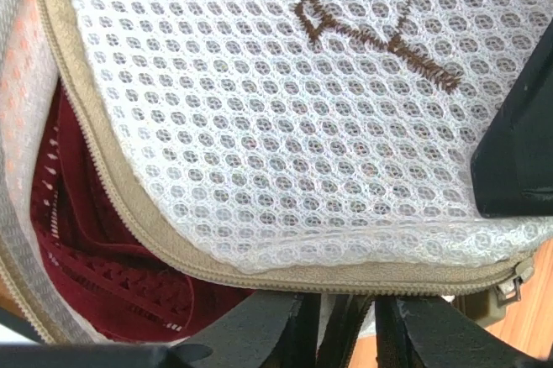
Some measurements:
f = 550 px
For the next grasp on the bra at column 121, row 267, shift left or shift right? Left, I think.
